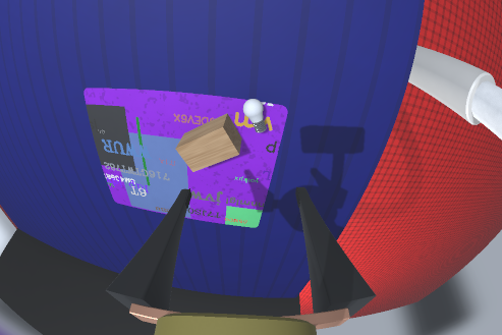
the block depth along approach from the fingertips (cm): 8.6
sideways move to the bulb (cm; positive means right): +1.0
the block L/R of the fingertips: left
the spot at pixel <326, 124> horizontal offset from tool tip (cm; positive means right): +10.0
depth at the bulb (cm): 23.2
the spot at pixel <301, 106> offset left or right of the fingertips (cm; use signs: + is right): +6.6
